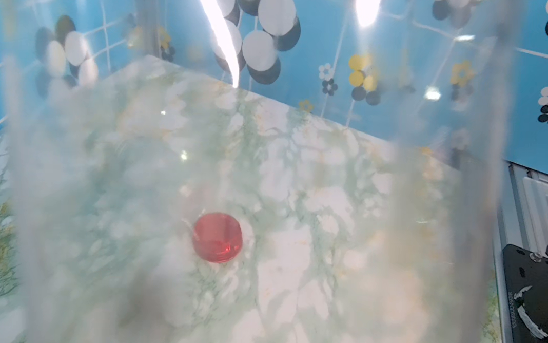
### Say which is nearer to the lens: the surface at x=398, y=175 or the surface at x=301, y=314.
The surface at x=301, y=314.

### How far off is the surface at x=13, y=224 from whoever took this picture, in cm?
38.6 centimetres.

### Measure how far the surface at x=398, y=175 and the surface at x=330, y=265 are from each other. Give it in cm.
20.5 centimetres.

